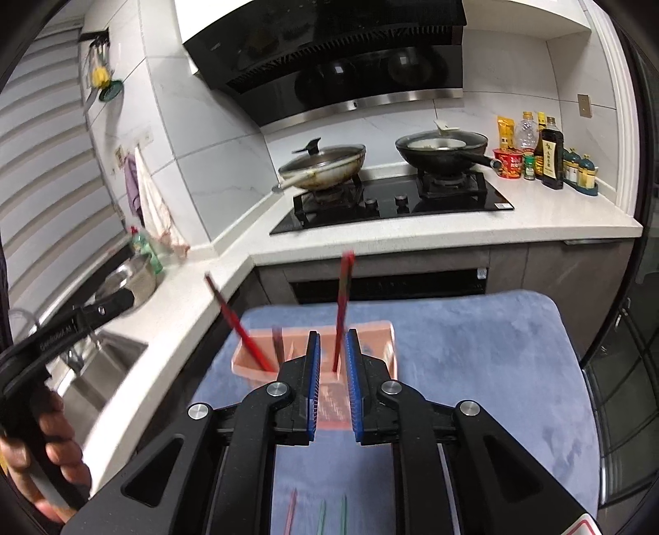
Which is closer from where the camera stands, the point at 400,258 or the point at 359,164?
the point at 400,258

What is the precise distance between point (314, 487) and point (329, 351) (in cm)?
19.3

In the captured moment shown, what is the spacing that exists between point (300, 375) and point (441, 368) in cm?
33.2

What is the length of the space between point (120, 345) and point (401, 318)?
0.732m

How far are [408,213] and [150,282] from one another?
0.834 meters

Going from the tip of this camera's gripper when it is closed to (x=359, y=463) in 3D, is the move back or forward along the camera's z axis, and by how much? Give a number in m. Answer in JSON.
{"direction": "forward", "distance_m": 0.137}

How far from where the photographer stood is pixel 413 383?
1.120 feet

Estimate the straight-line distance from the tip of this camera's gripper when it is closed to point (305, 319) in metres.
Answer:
0.398

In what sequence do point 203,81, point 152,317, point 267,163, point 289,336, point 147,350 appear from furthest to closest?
point 267,163 → point 203,81 → point 152,317 → point 147,350 → point 289,336

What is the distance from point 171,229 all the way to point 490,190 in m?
1.055

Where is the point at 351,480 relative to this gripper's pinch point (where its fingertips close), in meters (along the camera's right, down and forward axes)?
(0.025, 0.222, 0.119)

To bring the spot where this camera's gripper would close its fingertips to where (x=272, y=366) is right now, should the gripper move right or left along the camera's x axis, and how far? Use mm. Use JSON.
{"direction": "left", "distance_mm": 80}

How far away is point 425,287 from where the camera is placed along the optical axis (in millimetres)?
679

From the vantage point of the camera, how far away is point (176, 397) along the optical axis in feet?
1.440

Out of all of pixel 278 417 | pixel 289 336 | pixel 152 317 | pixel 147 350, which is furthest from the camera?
pixel 152 317

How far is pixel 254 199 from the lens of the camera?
39.23 inches

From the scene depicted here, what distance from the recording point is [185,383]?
1.542 feet

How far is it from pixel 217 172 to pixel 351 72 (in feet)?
2.001

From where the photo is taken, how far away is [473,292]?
65.0 centimetres

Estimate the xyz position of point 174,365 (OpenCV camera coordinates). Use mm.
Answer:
(-329, 186, 439)

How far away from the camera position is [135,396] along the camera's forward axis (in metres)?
0.355

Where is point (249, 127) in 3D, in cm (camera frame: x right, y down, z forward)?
(-36.2, -66.1, 94.9)

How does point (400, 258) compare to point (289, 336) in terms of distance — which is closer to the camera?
point (289, 336)

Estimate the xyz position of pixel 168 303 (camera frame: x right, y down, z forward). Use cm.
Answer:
(-47.0, 7.7, 62.6)

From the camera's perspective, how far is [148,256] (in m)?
0.696

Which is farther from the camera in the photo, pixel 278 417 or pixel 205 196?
pixel 205 196

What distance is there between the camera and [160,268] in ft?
2.827
